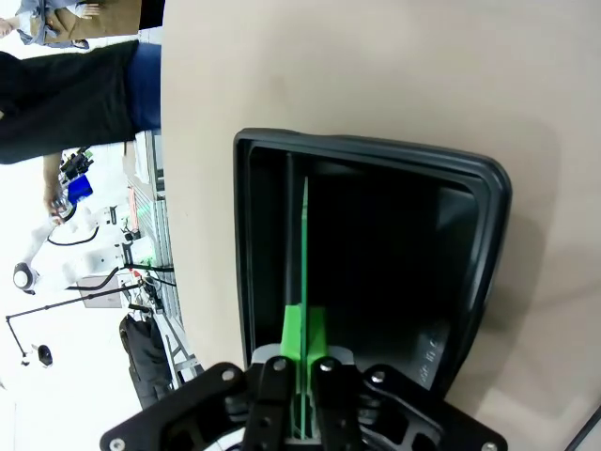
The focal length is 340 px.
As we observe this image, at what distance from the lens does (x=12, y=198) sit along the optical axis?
1932 mm

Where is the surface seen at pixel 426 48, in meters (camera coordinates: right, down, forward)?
(0.048, -0.071, 0.108)

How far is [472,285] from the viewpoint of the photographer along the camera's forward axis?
87 mm

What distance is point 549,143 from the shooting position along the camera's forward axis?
0.081 meters

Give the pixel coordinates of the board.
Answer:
(304, 245)

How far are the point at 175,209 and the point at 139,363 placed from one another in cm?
139.1

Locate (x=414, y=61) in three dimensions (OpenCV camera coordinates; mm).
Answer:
(45, -68, 115)

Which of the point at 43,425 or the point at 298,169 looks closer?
the point at 298,169

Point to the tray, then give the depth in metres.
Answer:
[376, 149], 0.103 metres

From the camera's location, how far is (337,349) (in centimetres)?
12.4

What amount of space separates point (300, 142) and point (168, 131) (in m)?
0.363

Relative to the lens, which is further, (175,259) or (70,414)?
(70,414)

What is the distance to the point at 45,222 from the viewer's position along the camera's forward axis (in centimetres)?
124.9

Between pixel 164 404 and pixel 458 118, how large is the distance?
0.135m

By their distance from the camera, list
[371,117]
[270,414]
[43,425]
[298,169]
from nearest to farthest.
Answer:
[270,414]
[371,117]
[298,169]
[43,425]

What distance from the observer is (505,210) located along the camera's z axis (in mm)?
78

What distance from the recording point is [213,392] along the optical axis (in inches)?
3.61

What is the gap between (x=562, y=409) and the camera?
0.084 meters

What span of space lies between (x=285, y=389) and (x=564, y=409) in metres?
0.103
